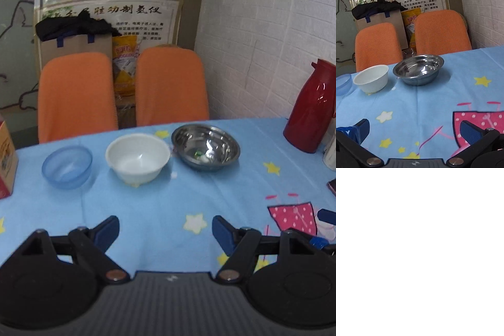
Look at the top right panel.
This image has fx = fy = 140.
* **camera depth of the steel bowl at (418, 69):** 42.8 cm.
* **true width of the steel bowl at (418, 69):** 12.9 cm.
